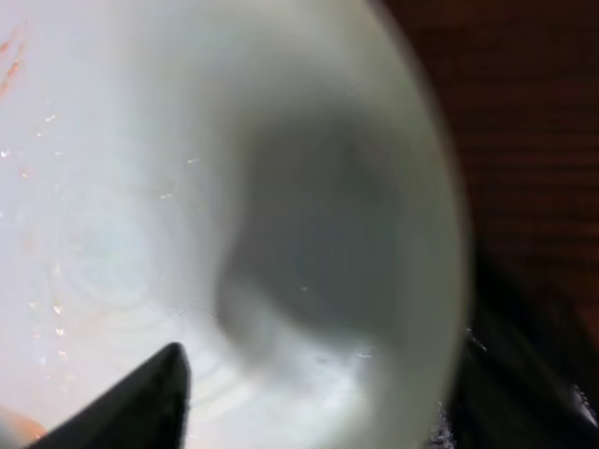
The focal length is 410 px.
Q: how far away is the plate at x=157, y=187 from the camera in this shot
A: approximately 12.6 centimeters
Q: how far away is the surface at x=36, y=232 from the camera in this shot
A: approximately 13.2 centimeters
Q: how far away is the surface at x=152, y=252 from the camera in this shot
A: approximately 12.8 centimeters
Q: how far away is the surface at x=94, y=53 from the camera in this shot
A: approximately 12.1 centimeters
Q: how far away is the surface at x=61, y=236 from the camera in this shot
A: approximately 13.1 centimeters
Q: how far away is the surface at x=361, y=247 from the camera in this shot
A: approximately 11.7 centimeters
